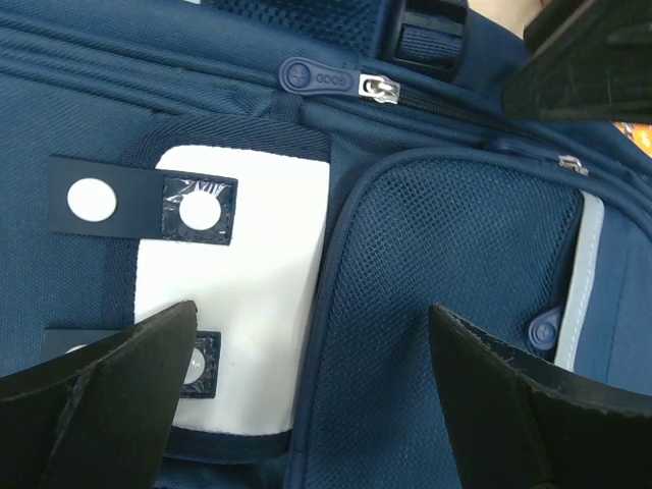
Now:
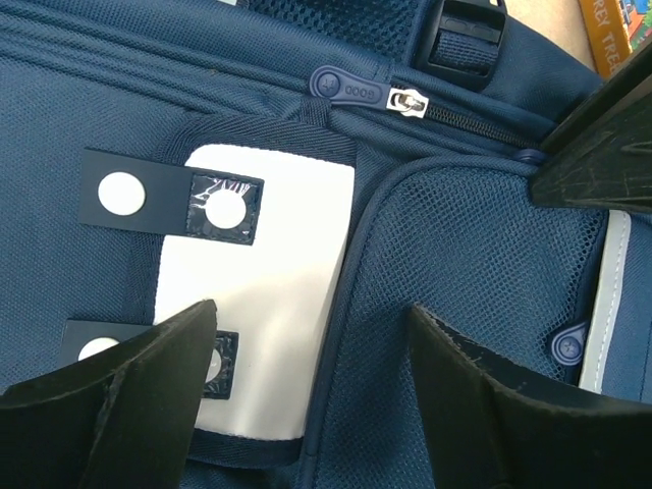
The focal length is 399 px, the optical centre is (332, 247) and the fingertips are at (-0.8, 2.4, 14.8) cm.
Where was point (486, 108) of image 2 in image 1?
[457, 96]
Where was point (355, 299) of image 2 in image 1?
[337, 297]
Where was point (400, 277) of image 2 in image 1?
[383, 274]
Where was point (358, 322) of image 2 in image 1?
[341, 320]
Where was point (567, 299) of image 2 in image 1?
[544, 285]
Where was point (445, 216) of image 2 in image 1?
[427, 210]
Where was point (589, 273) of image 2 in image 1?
[564, 260]
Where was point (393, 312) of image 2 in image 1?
[377, 309]
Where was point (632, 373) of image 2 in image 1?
[599, 351]
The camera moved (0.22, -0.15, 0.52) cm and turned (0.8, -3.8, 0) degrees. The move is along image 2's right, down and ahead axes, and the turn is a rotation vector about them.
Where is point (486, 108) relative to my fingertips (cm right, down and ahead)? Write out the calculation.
Match in image 1: (457, 96)
Lens distortion: small
Corrected for the turn = (457, 96) rotated by (-0.8, 3.8, 0) degrees = (486, 99)
Disparity in y = 99 − 108 = -9 px, too small to triangulate
Depth by eye ≈ 15.8 cm
Right of the camera = (x − centre x) × depth / focal length = (486 − 332) × 15.8 / 399 = 6.1 cm
Down from the camera = (y − centre y) × depth / focal length = (108 − 247) × 15.8 / 399 = -5.5 cm
Offset = (right, down, depth) − fingertips = (6.1, -5.5, 15.8) − (-0.8, 2.4, 14.8) = (6.9, -7.9, 1.0) cm
Would the fingertips close on that exact spot? no
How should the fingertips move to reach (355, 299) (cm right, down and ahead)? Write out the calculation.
Match in image 1: (337, 297)
Lens distortion: small
Corrected for the turn = (337, 297) rotated by (-0.8, 3.8, 0) degrees = (364, 303)
Disparity in x = 364 − 355 = 9 px, too small to triangulate
Depth by eye ≈ 14.3 cm
Right of the camera = (x − centre x) × depth / focal length = (355 − 332) × 14.3 / 399 = 0.8 cm
Down from the camera = (y − centre y) × depth / focal length = (299 − 247) × 14.3 / 399 = 1.9 cm
Offset = (right, down, depth) − fingertips = (0.8, 1.9, 14.3) − (-0.8, 2.4, 14.8) = (1.6, -0.5, -0.5) cm
Would the fingertips close on that exact spot? yes
